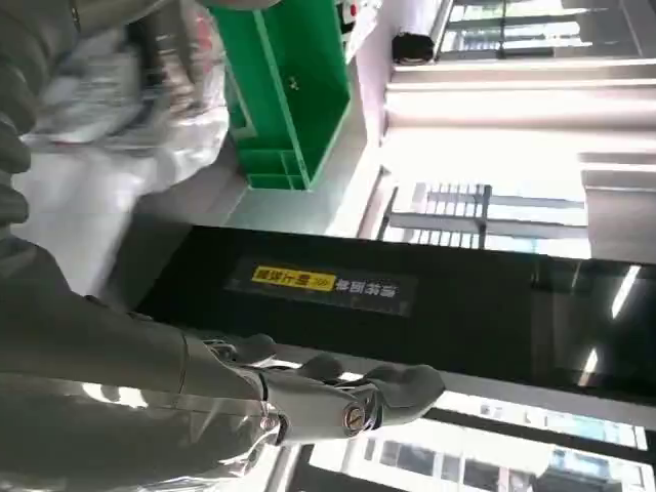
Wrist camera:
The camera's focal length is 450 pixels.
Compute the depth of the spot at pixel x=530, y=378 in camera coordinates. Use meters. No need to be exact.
0.38 meters
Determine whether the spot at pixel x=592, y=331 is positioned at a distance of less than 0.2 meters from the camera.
no
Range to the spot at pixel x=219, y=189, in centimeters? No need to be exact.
66 centimeters
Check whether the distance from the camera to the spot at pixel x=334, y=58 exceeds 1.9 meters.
no
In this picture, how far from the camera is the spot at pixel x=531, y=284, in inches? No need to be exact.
17 inches
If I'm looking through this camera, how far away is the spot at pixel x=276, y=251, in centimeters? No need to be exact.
53 centimeters
